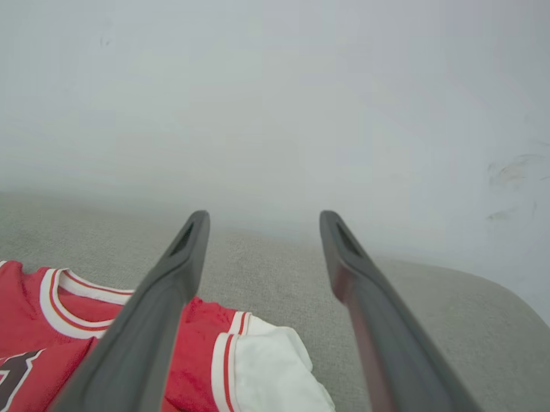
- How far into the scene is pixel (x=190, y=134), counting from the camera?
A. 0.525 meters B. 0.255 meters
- A
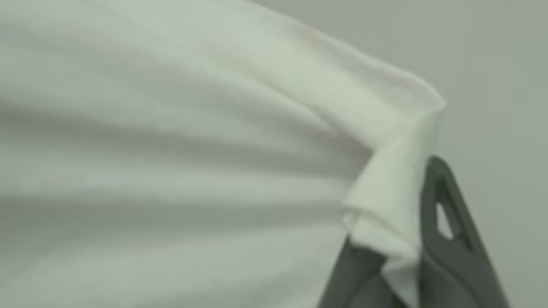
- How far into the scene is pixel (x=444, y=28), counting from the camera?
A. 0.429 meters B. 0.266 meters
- B
